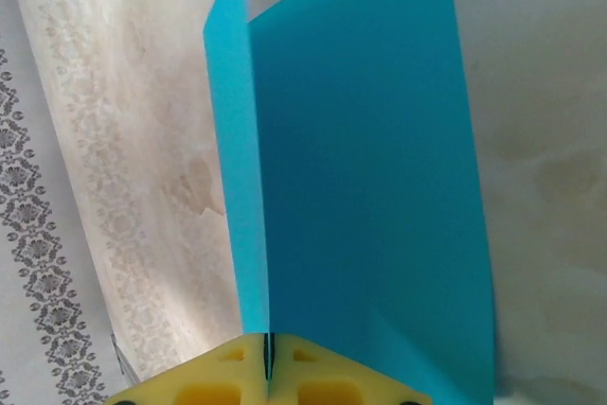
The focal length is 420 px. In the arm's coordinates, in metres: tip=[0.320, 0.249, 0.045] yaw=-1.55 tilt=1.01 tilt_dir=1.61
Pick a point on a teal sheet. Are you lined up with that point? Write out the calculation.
Teal sheet: pixel (368, 215)
Going straight down, the gripper lands at: (360, 310)
Gap right in the picture ≈ -0.002 m
Gap up in the picture ≈ 0.026 m
Picture right, in the arm's axes = (cos(yaw), sin(yaw)) = (cos(-1.55), sin(-1.55)) = (0.021, -1.000)
Picture up, in the arm's axes = (-sin(yaw), cos(yaw)) = (1.000, 0.021)
Move = gap right × picture right + gap up × picture up = -0.002 × (0.021, -1.000) + 0.026 × (1.000, 0.021) = (0.026, 0.003) m
New position = tip + move = (0.320, 0.249) + (0.026, 0.003) = (0.346, 0.252) m
Length of the move = √(0.026² + 0.003²) = 0.026 m
Lined up (within 0.02 m)? 0.026 ≥ 0.02, so no
